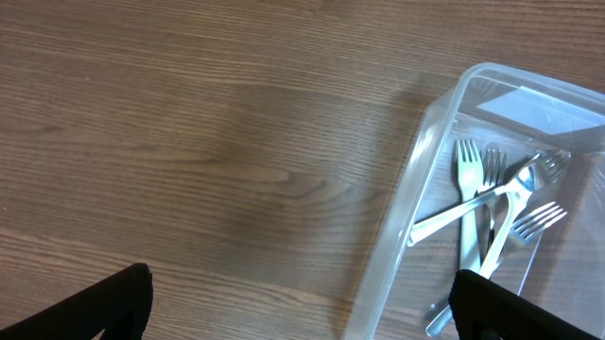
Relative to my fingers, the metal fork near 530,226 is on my right.
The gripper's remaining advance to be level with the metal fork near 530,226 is 195 millimetres.
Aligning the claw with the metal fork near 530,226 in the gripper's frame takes 241 millimetres to the right and 123 millimetres down.
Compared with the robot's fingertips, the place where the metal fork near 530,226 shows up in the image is higher.
